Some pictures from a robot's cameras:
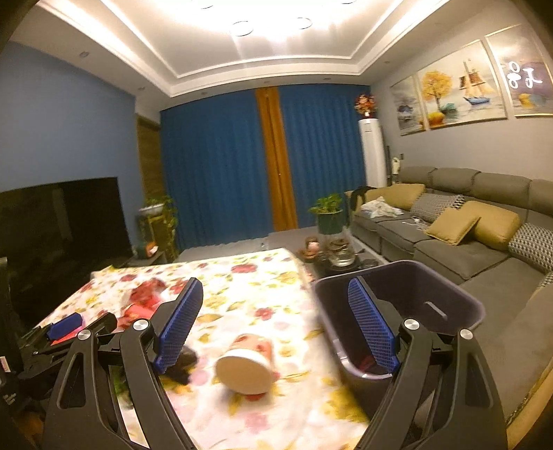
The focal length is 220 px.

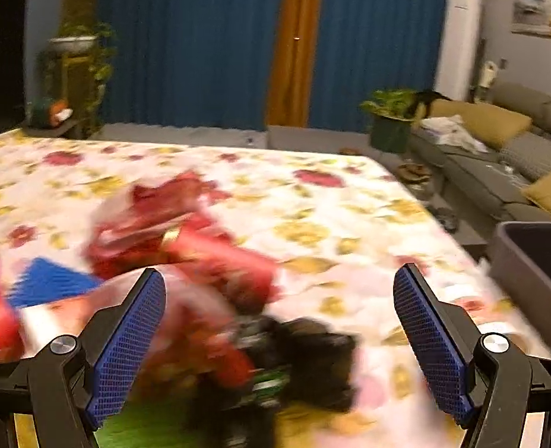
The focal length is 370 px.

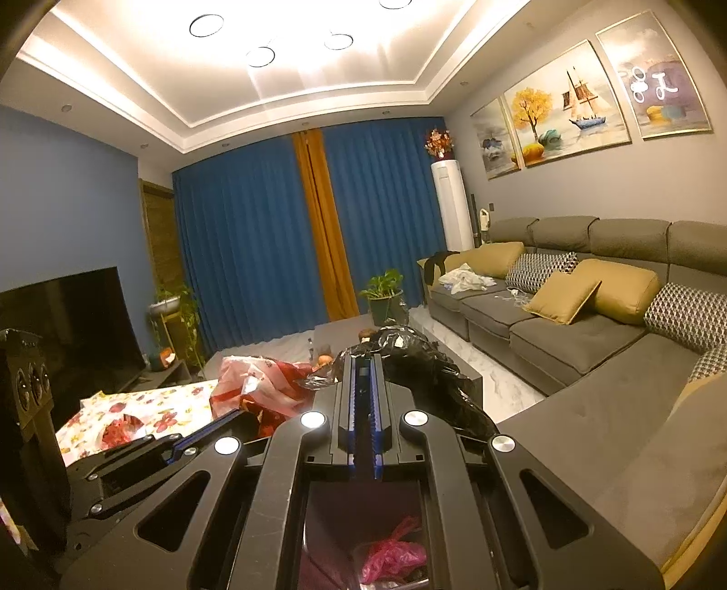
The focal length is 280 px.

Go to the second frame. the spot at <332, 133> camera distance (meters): 2.03
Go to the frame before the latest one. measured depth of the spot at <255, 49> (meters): 2.92
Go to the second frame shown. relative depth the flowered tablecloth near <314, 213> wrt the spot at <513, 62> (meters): -1.98
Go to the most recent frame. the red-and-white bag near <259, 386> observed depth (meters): 0.17
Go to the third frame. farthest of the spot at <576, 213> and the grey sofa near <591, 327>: spot at <576, 213>
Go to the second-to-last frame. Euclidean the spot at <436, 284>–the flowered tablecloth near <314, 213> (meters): 0.18
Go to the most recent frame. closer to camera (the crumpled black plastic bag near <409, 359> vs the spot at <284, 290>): crumpled black plastic bag near <409, 359>
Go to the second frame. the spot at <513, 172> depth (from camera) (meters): 1.90
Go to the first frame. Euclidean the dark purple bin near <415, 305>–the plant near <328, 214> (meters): 1.09
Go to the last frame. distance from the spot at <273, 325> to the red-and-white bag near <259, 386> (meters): 3.26
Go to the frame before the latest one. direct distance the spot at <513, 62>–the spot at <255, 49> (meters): 2.35
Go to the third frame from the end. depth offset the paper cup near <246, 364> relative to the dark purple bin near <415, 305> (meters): -0.15
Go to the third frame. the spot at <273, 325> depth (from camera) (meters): 3.26
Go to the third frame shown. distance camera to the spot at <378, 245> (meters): 3.30
